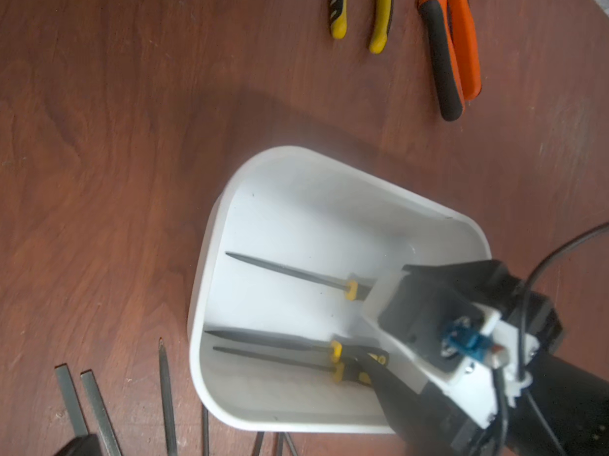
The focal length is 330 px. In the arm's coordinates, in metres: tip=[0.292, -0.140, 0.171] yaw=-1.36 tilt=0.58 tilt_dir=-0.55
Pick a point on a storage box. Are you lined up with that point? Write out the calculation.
Storage box: at (216, 239)
Spot straight below the gripper: (165, 318)
Gap right in the image ≈ 0.018 m
Gap up in the image ≈ 0.054 m
Image right, in the arm's axes = (cos(yaw), sin(yaw)) = (cos(-1.36), sin(-1.36)) = (0.209, -0.978)
Image up, in the arm's axes = (-sin(yaw), cos(yaw)) = (0.978, 0.209)
Move = gap right × image right + gap up × image up = 0.018 × (0.209, -0.978) + 0.054 × (0.978, 0.209) = (0.057, -0.006) m
New position = tip + move = (0.292, -0.140) + (0.057, -0.006) = (0.349, -0.146) m
Length of the move = √(0.057² + (-0.006)²) = 0.057 m
Lined up (within 0.02 m)? 0.057 ≥ 0.02, so no
